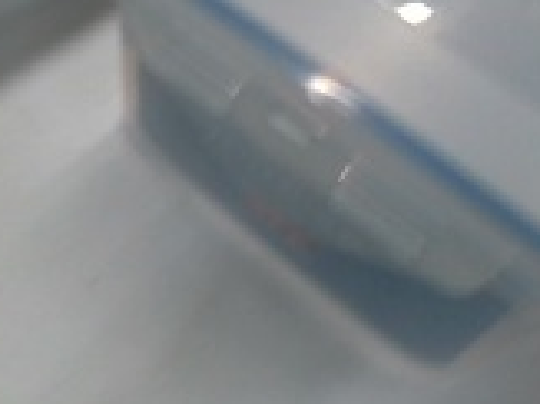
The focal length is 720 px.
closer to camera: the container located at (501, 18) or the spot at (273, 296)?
The container located at (501, 18)
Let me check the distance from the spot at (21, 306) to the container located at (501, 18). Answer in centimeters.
12.1 cm
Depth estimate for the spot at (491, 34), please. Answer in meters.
0.142 m
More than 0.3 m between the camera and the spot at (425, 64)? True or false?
False
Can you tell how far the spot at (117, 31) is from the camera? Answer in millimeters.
211 mm
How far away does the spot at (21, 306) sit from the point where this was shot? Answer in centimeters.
16.3 cm
